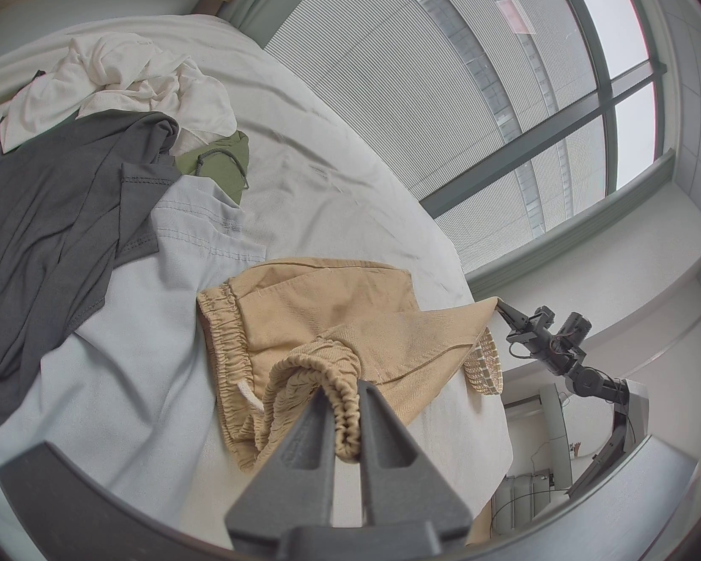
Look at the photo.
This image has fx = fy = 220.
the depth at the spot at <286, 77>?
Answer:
roughly 61.0 centimeters
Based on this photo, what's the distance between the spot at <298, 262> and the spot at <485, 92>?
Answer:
roughly 140.8 centimeters
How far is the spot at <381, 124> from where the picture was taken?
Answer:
roughly 100.9 centimeters
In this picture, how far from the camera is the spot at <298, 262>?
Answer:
roughly 25.7 centimeters
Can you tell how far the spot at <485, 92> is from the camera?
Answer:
roughly 83.7 centimeters
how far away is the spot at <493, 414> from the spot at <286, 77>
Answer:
roughly 152.5 centimeters
